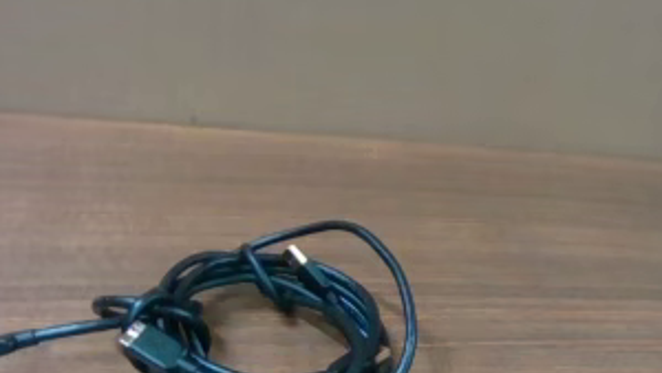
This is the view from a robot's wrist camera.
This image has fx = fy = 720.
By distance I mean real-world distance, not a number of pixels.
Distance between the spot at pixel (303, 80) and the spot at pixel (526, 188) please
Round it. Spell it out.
Twenty centimetres

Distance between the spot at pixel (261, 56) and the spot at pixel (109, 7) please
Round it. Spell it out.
Twelve centimetres

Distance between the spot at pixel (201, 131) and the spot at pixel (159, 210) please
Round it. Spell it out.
Fourteen centimetres

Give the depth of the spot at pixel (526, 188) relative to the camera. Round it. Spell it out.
Fifty-seven centimetres

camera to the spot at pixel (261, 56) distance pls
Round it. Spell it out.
Sixty centimetres

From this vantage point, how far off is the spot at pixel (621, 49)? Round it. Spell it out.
Sixty-one centimetres

